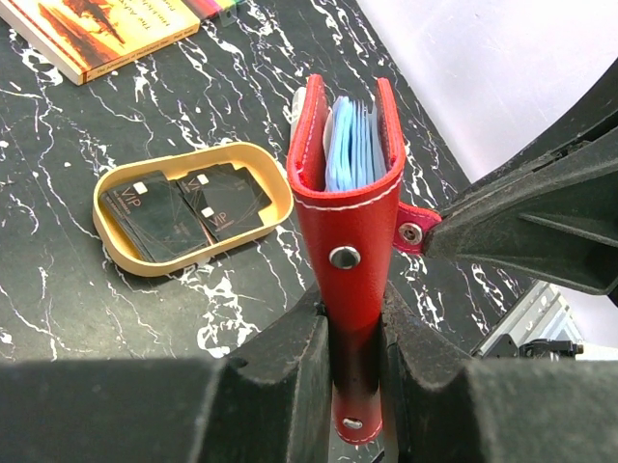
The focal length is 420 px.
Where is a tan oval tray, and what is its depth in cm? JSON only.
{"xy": [240, 153], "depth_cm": 47.1}
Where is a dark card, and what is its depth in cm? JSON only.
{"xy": [226, 197], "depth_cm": 45.8}
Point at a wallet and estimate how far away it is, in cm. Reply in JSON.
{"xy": [351, 221], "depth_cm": 8.5}
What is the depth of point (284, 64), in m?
0.60
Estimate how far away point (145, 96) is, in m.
0.46
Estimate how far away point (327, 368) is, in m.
0.10
